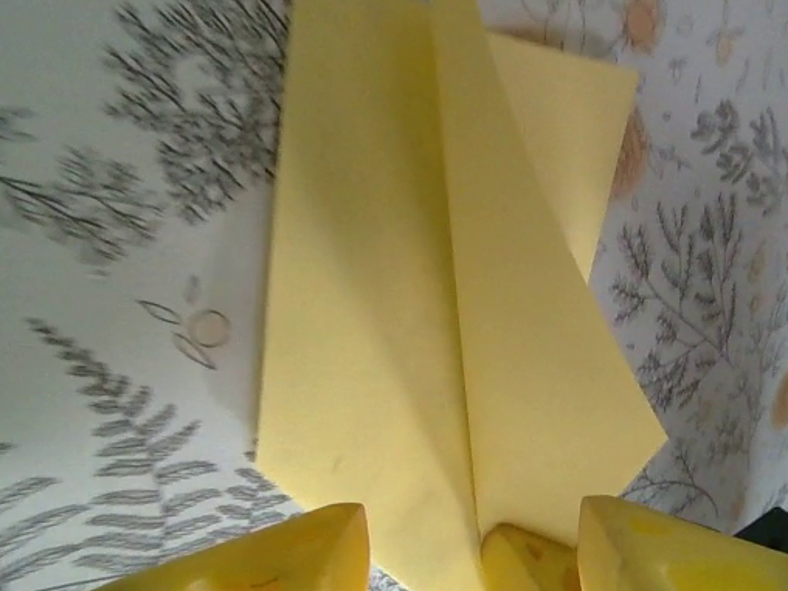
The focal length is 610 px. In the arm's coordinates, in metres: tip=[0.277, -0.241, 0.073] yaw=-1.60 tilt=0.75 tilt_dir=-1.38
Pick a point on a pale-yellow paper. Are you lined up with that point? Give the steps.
Pale-yellow paper: pixel (449, 388)
Where the gripper would land if it went straight down: (304, 410)
Offset right in the picture ≈ 0.040 m
Offset up in the picture ≈ -0.007 m, ignoring height (the point only appears above the landing spot because of the viewpoint)
Picture right, in the arm's axes = (cos(yaw), sin(yaw)) = (cos(-1.60), sin(-1.60)) = (-0.029, -1.000)
Picture up, in the arm's axes = (-sin(yaw), cos(yaw)) = (1.000, -0.029)
Move = offset right × picture right + offset up × picture up = 0.040 × (-0.029, -1.000) + (-0.007) × (1.000, -0.029) = (-0.008, -0.040) m
Target = tip + move = (0.277, -0.241) + (-0.008, -0.040) = (0.269, -0.281) m
Length of the move = √((-0.008)² + (-0.040)²) = 0.041 m
Lined up (within 0.02 m)? 0.041 ≥ 0.02, so no
